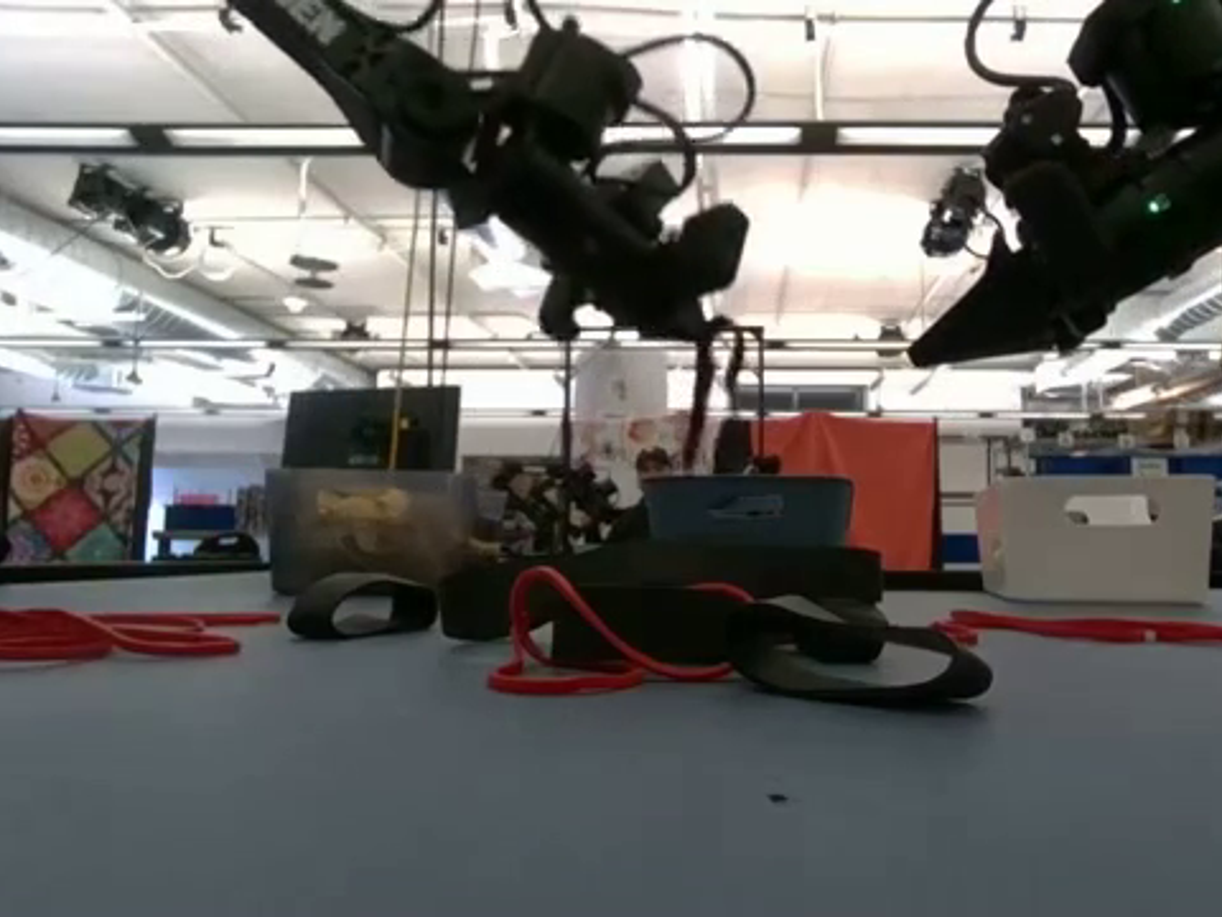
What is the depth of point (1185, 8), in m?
0.394
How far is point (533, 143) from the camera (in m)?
0.512
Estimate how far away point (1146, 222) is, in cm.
39.8
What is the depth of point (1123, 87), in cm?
42.0
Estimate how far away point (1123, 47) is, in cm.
41.0
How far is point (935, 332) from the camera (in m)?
0.448
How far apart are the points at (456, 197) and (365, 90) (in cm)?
7.3
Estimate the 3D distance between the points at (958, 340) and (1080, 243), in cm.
10.1
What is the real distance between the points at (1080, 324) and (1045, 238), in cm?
15.0
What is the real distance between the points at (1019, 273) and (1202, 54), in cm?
12.9
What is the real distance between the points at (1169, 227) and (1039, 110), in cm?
8.4
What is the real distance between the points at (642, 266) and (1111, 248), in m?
0.310
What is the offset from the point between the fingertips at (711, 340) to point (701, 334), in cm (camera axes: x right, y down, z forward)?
-0.7, 0.0, -2.4
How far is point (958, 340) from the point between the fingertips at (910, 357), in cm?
3.1
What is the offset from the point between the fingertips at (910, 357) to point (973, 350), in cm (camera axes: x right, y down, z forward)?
2.8, -0.1, -2.6
